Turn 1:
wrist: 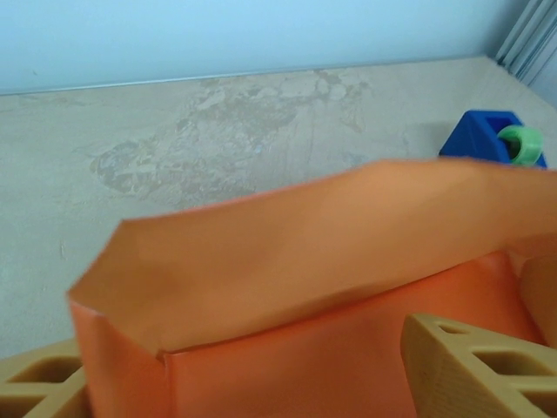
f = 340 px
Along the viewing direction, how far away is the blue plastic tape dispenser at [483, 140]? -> 34.5 cm
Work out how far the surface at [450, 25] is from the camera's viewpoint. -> 62.3 cm
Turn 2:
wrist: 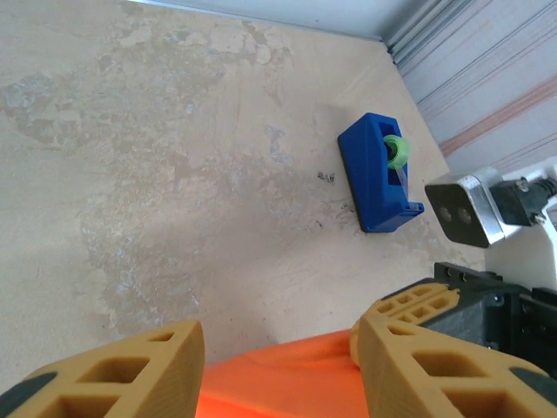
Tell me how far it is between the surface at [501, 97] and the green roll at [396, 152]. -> 34.5 cm
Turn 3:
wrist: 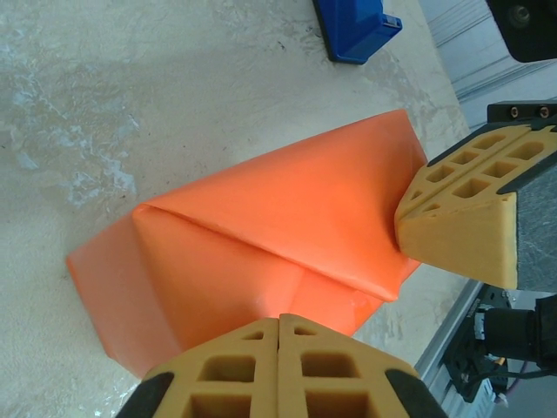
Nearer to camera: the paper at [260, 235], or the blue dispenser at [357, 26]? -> the paper
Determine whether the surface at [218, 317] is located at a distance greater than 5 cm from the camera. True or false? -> true
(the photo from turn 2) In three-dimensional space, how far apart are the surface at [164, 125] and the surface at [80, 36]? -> 13.0 cm
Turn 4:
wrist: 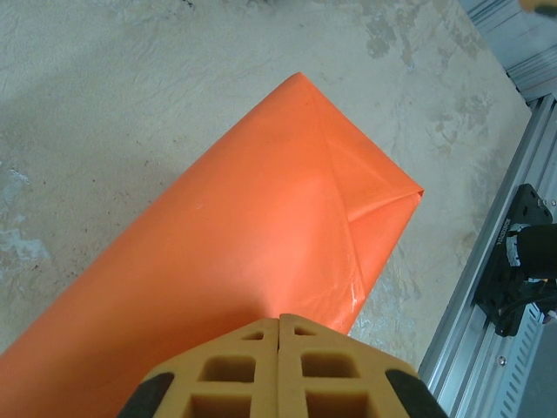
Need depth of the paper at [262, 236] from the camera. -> 9.5 cm
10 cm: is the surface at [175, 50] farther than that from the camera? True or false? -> true
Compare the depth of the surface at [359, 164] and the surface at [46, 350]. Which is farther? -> the surface at [359, 164]
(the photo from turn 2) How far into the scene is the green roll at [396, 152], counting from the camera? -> 44.3 cm
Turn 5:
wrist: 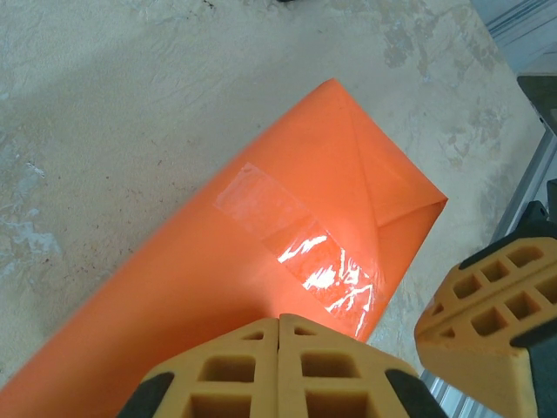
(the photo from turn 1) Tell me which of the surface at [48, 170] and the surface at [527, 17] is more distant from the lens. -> the surface at [527, 17]
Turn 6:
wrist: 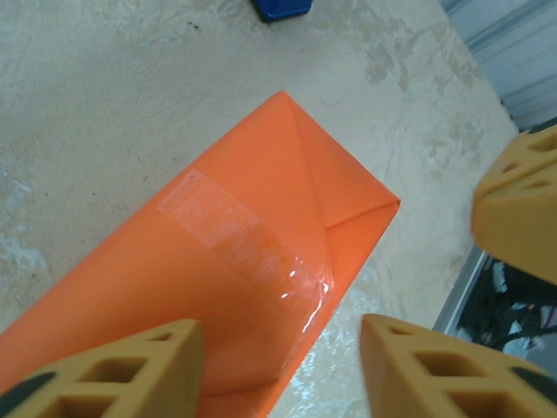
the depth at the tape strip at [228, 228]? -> 10.6 cm
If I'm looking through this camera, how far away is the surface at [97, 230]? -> 22.4 cm
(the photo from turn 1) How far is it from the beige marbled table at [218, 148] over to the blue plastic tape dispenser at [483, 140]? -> 28.0 cm
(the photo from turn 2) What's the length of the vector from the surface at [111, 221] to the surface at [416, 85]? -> 69.8 cm
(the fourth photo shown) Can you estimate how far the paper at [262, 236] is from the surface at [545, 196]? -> 55.1 cm
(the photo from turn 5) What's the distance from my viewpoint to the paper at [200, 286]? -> 8.6 cm
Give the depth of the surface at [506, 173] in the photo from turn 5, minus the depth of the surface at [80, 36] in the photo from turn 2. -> 7.9 cm
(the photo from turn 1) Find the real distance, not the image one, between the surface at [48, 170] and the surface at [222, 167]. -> 17.5 cm
